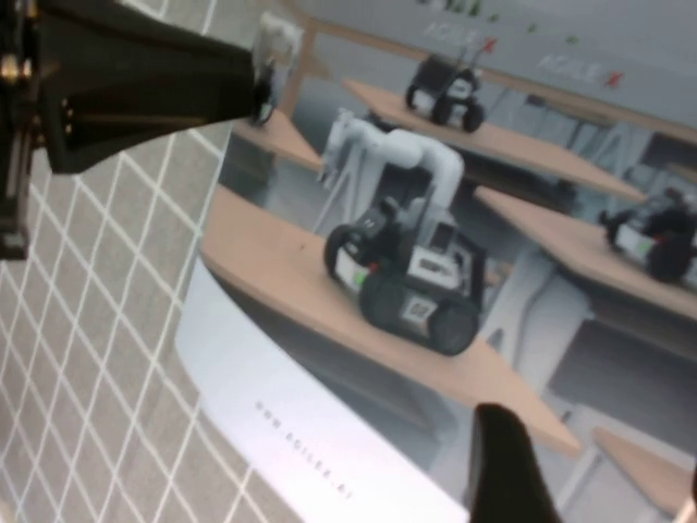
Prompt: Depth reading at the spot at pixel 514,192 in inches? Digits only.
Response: 7.0

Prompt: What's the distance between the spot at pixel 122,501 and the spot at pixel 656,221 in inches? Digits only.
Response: 13.0

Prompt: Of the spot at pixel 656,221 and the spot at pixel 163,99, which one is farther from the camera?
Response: spot at pixel 163,99

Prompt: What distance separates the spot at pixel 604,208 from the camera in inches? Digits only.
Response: 6.4

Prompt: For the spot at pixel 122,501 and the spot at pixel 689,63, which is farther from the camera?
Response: spot at pixel 122,501

